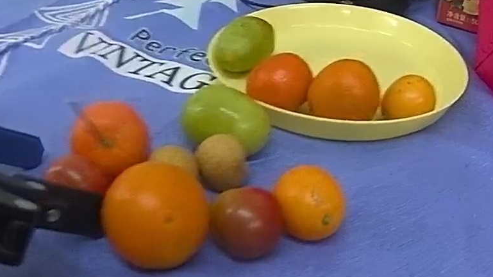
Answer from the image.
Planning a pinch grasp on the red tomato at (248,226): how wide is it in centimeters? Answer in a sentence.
Edge to edge, the red tomato at (248,226) spans 3 centimetres.
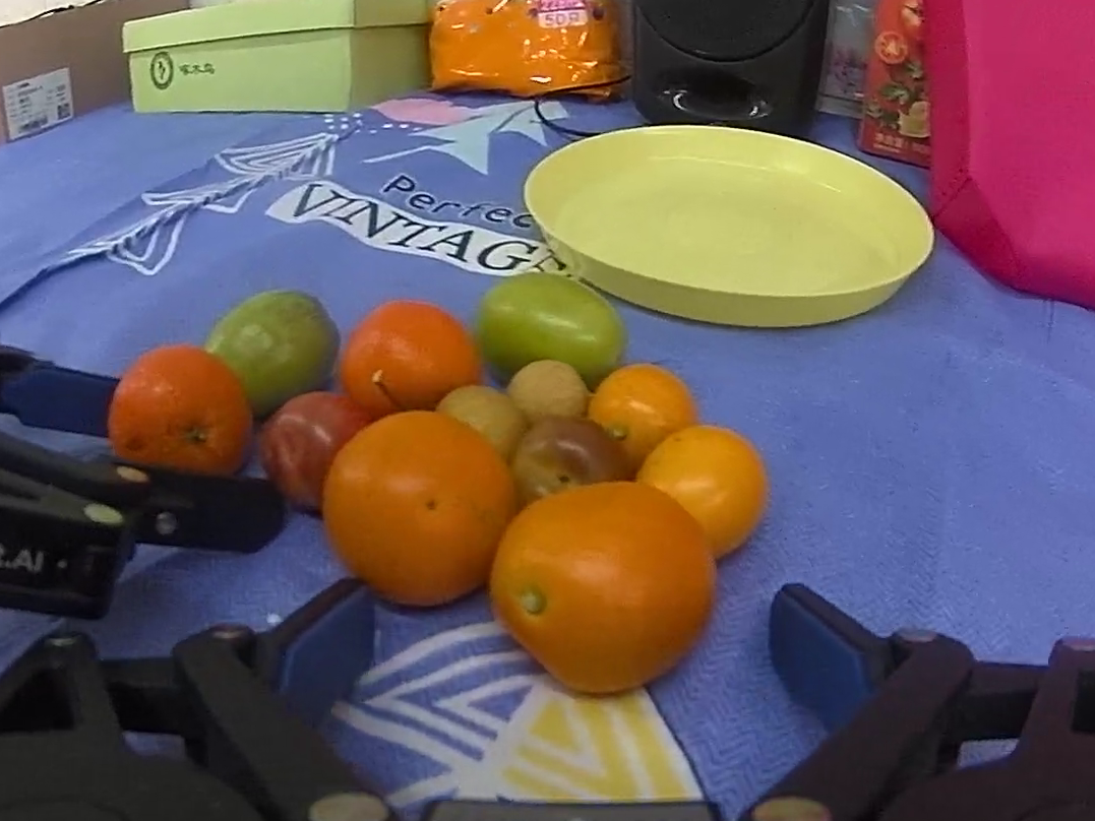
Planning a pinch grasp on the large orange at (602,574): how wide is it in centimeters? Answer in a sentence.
Edge to edge, the large orange at (602,574) spans 4 centimetres.
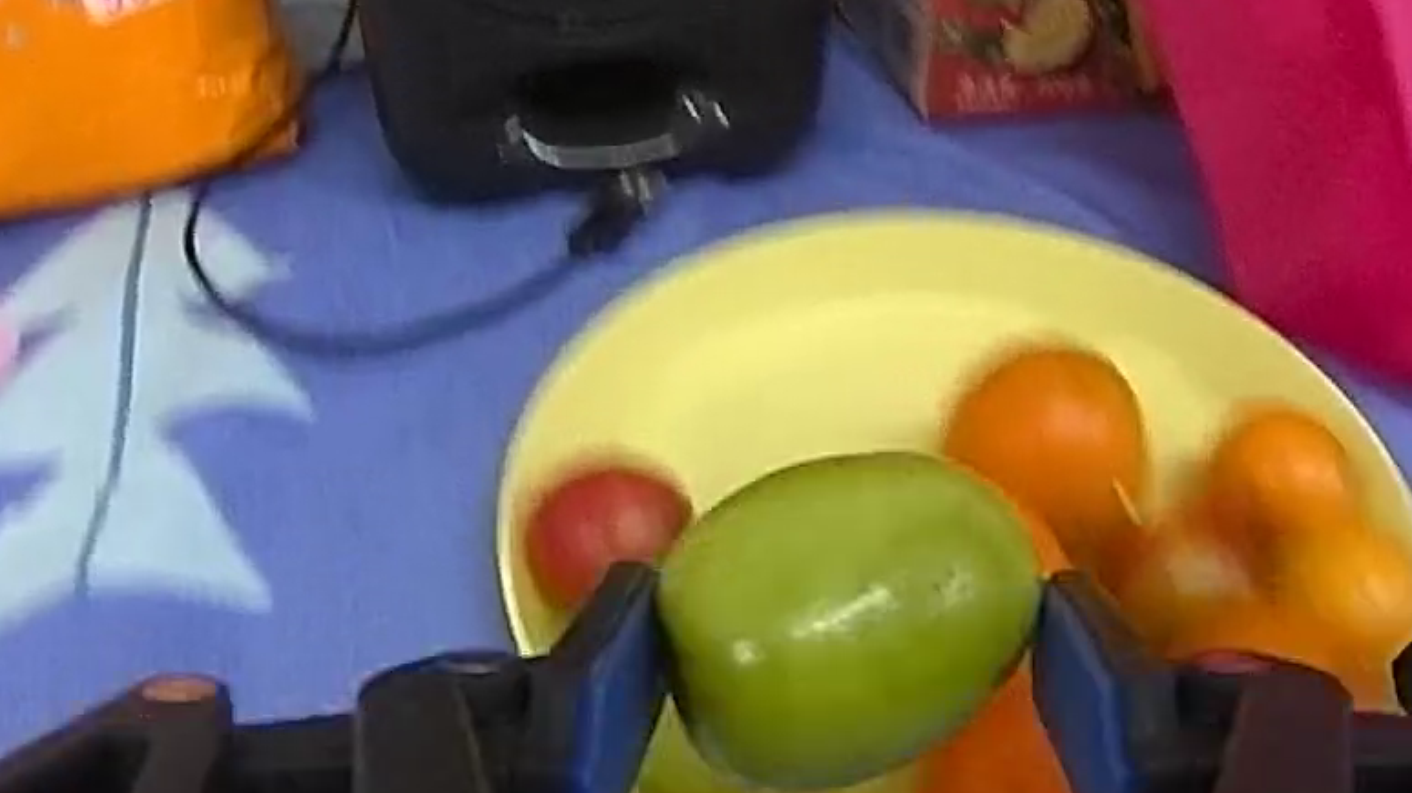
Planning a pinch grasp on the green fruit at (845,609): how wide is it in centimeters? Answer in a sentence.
Edge to edge, the green fruit at (845,609) spans 4 centimetres.
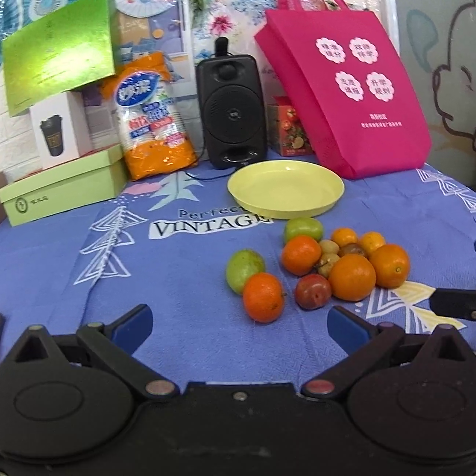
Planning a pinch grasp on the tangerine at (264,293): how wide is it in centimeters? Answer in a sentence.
Edge to edge, the tangerine at (264,293) spans 3 centimetres.
